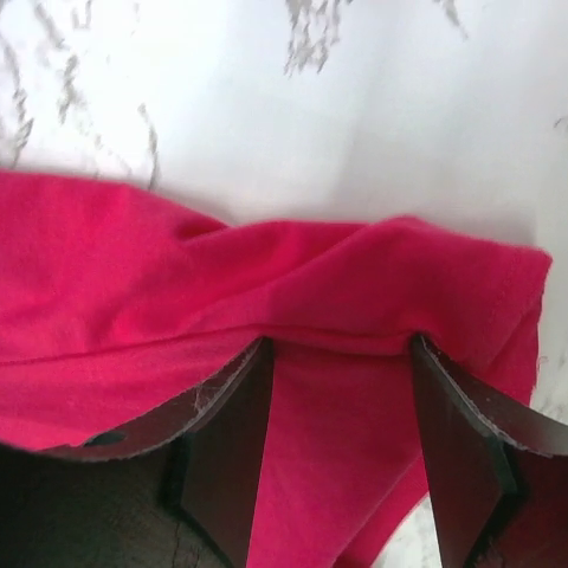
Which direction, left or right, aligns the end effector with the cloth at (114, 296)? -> left
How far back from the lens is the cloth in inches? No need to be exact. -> 6 inches
